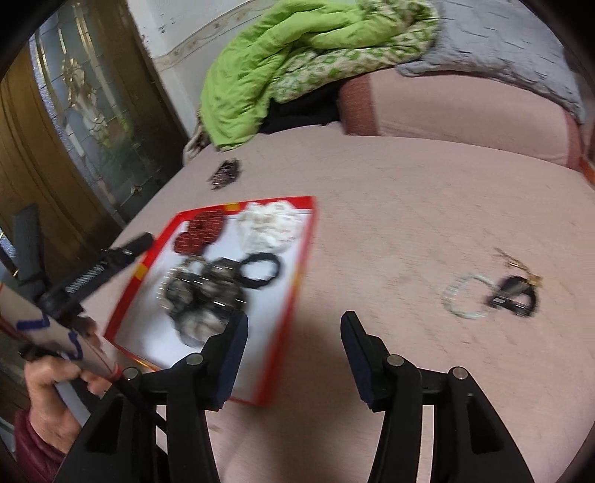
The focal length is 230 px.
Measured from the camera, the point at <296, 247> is 27.6 cm away.
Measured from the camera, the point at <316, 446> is 13.1 cm away.
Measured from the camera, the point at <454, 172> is 30.8 cm away.
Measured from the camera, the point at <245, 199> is 40.2 cm away.
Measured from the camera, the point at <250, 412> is 16.2 cm away.
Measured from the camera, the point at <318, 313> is 21.7 cm away.
